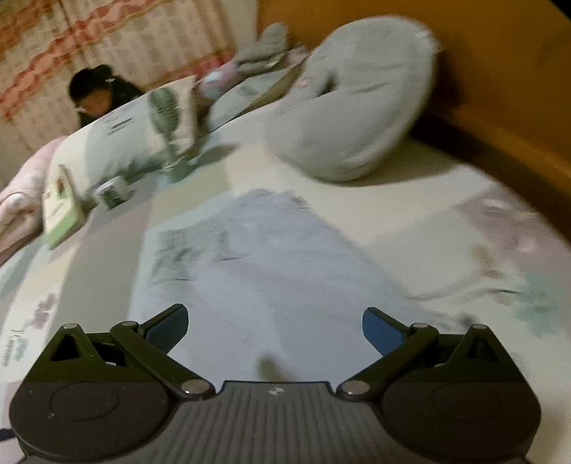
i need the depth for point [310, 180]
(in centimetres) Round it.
About 38 centimetres.

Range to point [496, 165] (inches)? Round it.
Maybe 10 inches.

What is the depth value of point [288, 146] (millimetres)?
The camera is 376 millimetres from point [288, 146].

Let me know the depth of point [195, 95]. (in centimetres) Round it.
I'd say 78 centimetres.

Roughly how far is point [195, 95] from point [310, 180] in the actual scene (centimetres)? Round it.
Just about 65 centimetres.

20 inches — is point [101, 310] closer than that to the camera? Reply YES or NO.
YES

